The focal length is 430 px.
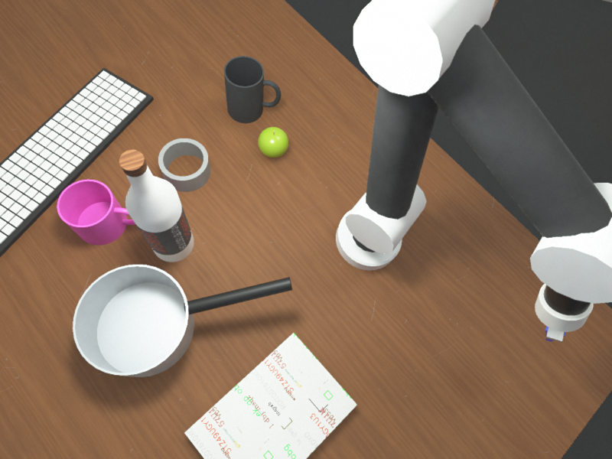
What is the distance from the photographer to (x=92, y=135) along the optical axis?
0.866 m

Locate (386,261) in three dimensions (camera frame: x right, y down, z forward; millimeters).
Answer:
(152, 60, 816)

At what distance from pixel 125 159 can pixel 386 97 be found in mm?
326

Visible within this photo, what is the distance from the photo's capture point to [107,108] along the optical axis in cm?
89.3

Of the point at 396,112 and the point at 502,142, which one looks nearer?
the point at 502,142

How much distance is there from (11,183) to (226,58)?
51.3 centimetres

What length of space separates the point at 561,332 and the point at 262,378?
461 millimetres

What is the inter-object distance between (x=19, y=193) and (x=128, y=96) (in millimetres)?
286

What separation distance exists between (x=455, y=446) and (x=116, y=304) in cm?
63.4

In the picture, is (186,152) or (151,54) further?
(151,54)

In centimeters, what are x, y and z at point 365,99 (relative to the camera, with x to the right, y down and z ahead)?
(13.6, -29.9, 99.5)

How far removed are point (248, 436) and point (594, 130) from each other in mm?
2348

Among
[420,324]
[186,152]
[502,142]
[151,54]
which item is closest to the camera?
[502,142]

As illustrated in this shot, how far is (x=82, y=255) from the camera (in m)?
0.791

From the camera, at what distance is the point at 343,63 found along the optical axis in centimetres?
102.8

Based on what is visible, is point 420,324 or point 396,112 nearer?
point 396,112

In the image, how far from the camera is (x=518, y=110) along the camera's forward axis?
0.422 meters

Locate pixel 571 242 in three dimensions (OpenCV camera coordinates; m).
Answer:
(0.285, 0.014, 0.465)

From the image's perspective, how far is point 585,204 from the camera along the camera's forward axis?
455 millimetres

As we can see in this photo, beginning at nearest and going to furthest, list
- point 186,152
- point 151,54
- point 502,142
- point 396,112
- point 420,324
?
point 502,142 < point 396,112 < point 420,324 < point 186,152 < point 151,54

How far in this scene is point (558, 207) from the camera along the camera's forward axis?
0.457 metres

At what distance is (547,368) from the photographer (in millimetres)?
808

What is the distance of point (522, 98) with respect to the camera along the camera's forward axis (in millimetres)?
424
